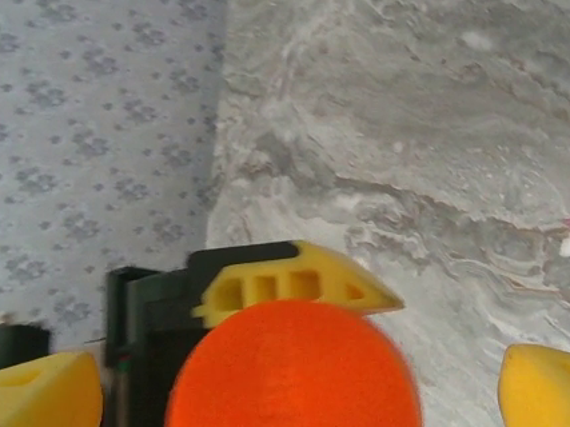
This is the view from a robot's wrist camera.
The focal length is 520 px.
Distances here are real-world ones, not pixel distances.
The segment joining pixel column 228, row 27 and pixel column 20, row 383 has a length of 74.1 centimeters.
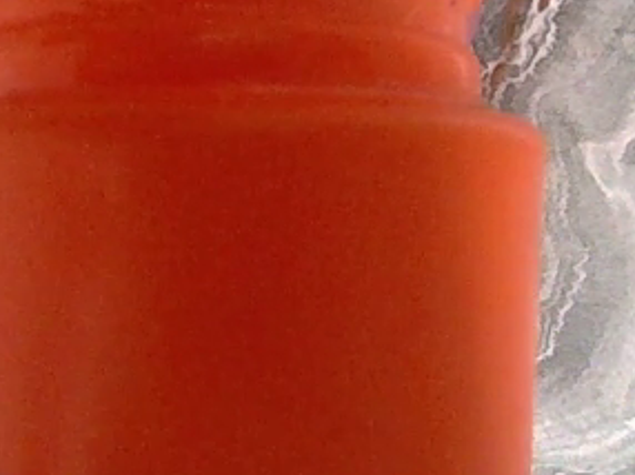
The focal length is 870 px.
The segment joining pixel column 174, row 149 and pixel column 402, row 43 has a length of 2.1 centimeters.
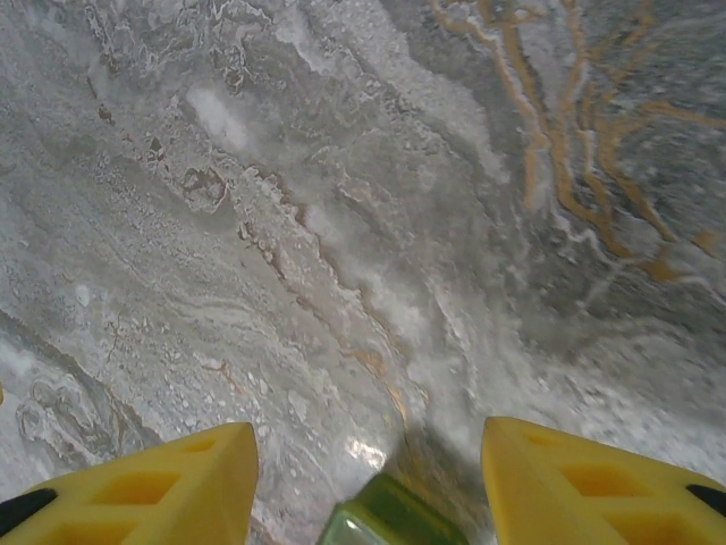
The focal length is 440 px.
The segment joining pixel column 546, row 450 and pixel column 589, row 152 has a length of 6.8 centimeters.
